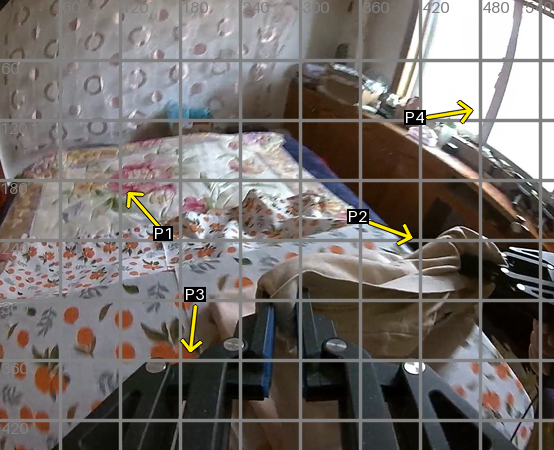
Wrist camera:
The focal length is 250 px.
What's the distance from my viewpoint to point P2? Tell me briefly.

1.4 m from the camera.

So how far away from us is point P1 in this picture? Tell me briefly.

Roughly 0.8 m.

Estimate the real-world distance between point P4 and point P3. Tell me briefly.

About 1.9 m apart.

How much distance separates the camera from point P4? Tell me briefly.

Approximately 1.2 m.

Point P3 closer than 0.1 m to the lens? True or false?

False

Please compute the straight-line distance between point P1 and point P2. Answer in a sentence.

They're about 1.4 m apart.

